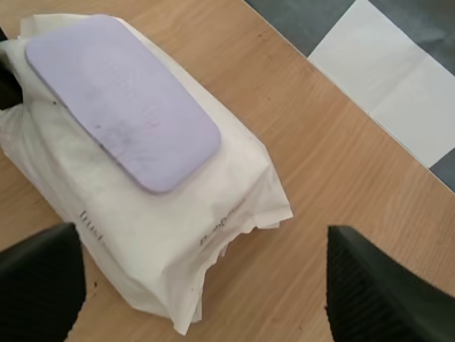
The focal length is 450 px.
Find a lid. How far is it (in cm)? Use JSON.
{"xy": [120, 101], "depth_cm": 25.4}
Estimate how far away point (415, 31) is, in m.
0.375
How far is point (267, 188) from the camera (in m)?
0.291
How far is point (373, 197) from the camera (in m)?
0.380
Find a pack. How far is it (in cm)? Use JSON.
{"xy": [155, 239], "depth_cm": 23.6}
